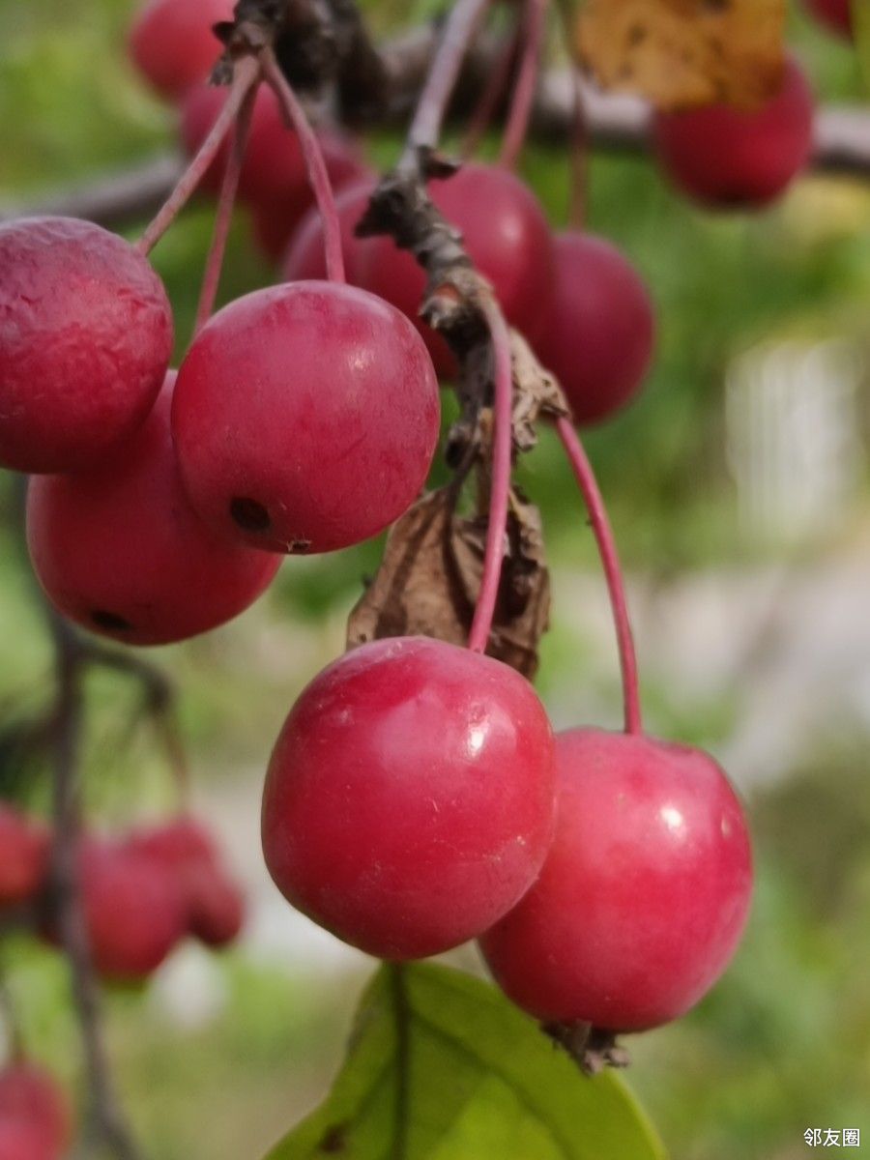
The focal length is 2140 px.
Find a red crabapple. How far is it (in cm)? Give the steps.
Location: (411, 797)
Edge pixels: (355, 945), (464, 649)
Size in the image = √((464 - 355)² + (945 - 649)²) = 315 px
Actual size ≈ 2.1 cm
Distance = focal length × actual size / size in the image = 2140 × 2.1 / 315 = 14.3 cm
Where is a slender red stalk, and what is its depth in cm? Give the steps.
Location: (497, 480)
Edge pixels: (482, 651), (497, 306)
Size in the image = √((497 - 482)² + (651 - 306)²) = 345 px
Actual size ≈ 2.4 cm
Distance = focal length × actual size / size in the image = 2140 × 2.4 / 345 = 14.9 cm
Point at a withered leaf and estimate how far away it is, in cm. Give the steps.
Location: (453, 578)
Edge pixels: (372, 580), (549, 585)
Size in the image = √((549 - 372)² + (585 - 580)²) = 177 px
Actual size ≈ 1.3 cm
Distance = focal length × actual size / size in the image = 2140 × 1.3 / 177 = 15.7 cm
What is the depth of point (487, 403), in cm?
15.5
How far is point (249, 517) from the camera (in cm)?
13.9
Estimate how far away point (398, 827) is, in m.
0.14
